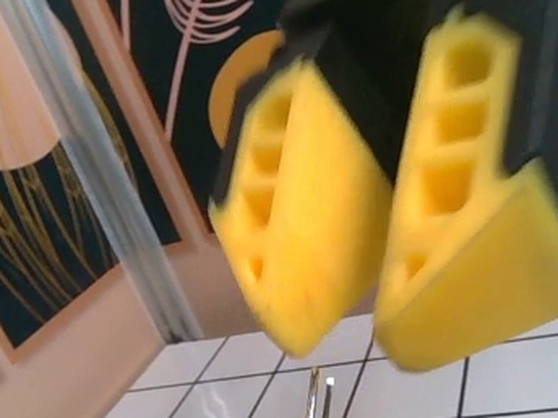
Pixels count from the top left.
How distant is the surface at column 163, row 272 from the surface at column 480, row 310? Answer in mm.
Straight line: 782 mm.
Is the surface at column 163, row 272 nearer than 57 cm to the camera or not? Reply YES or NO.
NO
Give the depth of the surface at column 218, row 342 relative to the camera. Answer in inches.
It's about 30.3 in away.
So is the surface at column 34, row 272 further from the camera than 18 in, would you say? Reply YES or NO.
YES
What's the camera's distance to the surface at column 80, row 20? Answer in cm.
Somewhere near 78.5 cm.
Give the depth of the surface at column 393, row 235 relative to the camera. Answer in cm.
11.5 cm or so.
